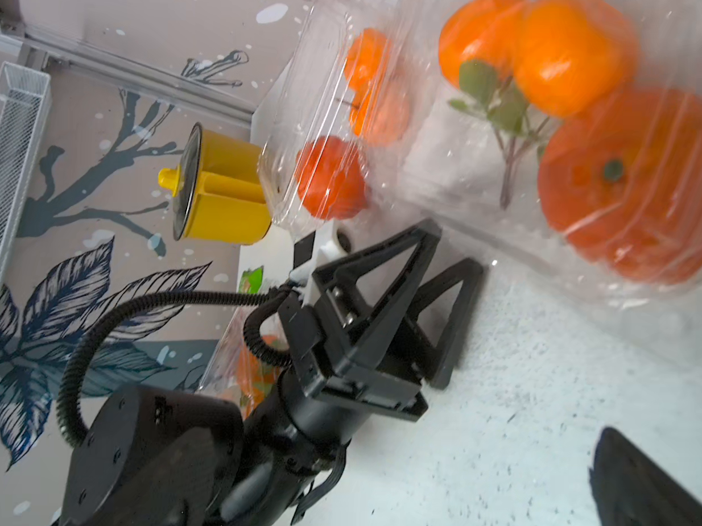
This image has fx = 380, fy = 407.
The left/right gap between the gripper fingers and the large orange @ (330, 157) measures 2.6 inches left.
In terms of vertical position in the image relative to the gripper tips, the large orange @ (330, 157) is further up.
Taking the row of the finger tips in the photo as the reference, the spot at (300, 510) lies below it.
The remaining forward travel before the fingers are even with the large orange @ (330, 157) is 10.7 inches.
